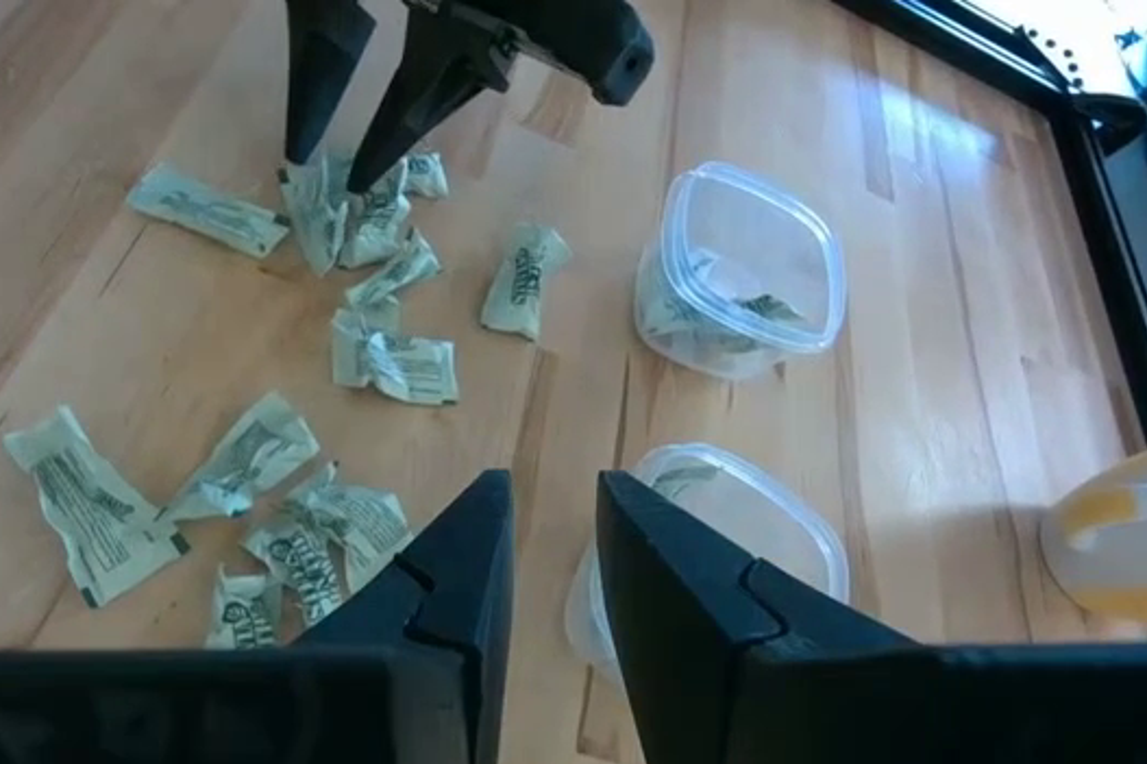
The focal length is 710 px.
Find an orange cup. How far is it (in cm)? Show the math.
Pixel: (1128, 534)
Opposite edges: (1120, 462), (1120, 617)
Apparent size = 617 − 462 = 155 px
True size ≈ 7.4 cm
Distance = focal length × true size ÷ apparent size = 710 × 7.4 ÷ 155 = 33.9 cm
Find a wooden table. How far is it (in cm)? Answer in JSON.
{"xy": [7, 260], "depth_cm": 25.0}
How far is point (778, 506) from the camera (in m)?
0.253
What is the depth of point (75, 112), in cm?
28.4
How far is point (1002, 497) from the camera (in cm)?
37.4
